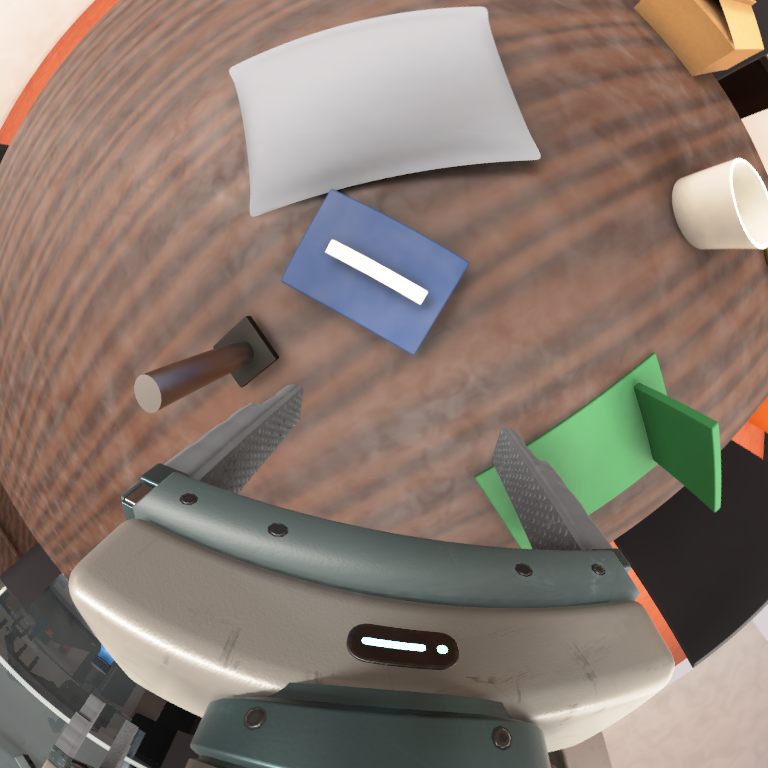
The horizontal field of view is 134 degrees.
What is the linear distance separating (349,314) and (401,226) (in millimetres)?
83

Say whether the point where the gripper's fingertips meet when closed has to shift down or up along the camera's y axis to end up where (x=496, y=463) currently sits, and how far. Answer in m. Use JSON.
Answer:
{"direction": "down", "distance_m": 0.024}

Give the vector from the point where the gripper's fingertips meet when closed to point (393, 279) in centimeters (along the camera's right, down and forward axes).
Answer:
(-0.3, -10.5, 3.2)

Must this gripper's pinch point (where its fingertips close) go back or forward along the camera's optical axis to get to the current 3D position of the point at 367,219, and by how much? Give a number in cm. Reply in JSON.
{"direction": "forward", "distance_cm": 3.4}

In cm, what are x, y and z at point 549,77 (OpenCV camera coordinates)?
(16.9, -31.3, 20.0)

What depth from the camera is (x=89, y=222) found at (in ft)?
0.881

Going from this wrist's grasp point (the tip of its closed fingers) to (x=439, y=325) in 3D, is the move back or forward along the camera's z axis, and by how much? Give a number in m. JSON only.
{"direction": "forward", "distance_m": 0.074}

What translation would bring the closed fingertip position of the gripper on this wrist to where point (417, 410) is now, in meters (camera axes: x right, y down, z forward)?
(0.021, -0.001, 0.097)

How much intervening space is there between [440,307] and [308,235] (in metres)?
0.124

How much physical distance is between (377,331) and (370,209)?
0.331ft

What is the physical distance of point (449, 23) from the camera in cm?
16.5

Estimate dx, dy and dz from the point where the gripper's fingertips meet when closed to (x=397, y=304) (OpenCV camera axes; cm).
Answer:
(0.1, -9.0, 5.1)

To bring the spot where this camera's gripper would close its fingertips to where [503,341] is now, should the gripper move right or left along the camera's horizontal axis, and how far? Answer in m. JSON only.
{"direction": "right", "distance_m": 0.097}

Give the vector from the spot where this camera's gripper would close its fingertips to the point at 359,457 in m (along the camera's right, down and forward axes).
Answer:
(-0.035, 0.047, 0.114)

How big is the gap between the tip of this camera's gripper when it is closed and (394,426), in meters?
0.103

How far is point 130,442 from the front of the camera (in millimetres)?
345

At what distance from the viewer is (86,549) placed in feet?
1.472

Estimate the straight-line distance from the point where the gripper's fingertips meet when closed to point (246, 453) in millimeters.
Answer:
104

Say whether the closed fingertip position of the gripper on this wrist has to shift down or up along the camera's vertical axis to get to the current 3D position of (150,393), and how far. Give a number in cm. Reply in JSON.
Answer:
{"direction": "up", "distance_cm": 2.0}

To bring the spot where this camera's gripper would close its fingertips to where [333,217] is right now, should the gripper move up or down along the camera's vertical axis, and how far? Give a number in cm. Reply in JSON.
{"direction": "up", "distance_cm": 16.1}
